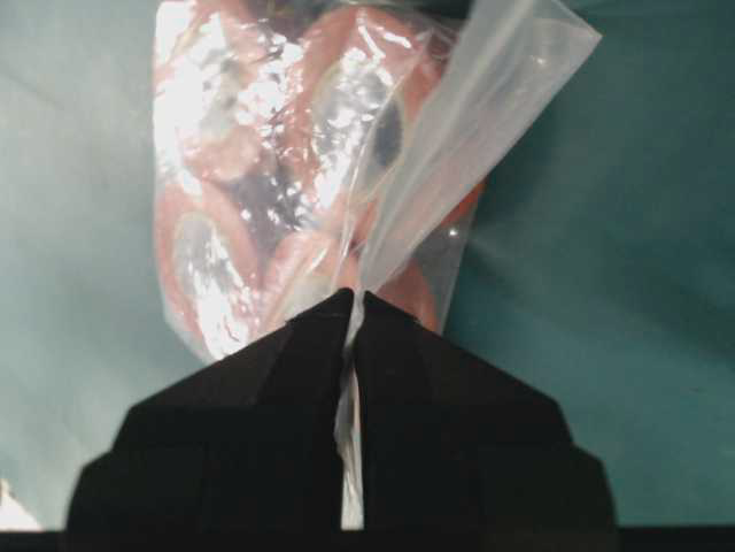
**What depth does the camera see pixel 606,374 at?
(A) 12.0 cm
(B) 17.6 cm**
(B) 17.6 cm

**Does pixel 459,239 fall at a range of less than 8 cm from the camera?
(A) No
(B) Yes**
(A) No

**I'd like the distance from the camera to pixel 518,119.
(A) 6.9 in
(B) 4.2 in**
(A) 6.9 in

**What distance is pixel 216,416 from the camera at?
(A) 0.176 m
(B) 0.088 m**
(B) 0.088 m

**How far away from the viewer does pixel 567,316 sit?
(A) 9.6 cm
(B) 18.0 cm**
(B) 18.0 cm

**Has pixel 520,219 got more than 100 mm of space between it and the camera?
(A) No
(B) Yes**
(B) Yes

